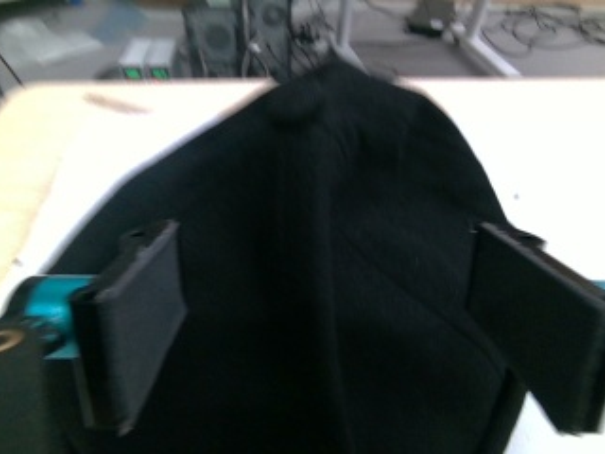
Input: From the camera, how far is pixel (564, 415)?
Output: Roughly 7.3 cm
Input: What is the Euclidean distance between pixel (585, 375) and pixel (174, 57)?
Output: Roughly 156.1 cm
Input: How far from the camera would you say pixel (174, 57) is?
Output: Roughly 141.5 cm
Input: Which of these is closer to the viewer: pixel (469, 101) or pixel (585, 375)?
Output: Pixel (585, 375)
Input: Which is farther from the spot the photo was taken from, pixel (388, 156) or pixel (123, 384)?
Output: Pixel (388, 156)
